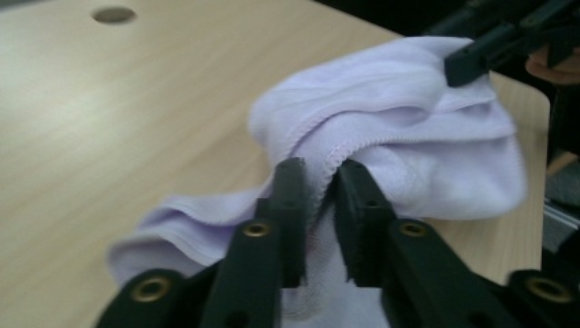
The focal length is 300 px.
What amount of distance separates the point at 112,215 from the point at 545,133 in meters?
0.44

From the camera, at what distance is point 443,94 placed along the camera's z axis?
183 millimetres

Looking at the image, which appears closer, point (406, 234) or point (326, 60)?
point (406, 234)

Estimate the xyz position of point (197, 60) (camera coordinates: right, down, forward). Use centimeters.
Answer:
(-10.5, -11.8, 33.6)

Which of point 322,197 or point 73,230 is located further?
point 73,230

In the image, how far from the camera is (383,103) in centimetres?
16.0

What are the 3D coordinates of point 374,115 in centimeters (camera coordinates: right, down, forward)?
(4.5, -2.6, 15.8)

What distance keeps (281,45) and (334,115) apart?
0.879ft

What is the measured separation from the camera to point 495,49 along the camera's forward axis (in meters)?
0.18

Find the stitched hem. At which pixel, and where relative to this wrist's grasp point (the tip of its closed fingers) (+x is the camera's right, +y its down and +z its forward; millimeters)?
(327, 160), offset (5, -9, 6)

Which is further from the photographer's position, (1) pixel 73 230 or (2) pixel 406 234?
(1) pixel 73 230

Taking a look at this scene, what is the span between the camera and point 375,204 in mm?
79

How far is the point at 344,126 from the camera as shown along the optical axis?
0.14 metres

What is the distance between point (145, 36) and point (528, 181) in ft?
1.45

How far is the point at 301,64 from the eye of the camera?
35.8 cm

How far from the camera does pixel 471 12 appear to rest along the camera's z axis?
0.20m

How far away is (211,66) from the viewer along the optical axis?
33.3cm

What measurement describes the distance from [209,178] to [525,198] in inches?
10.95
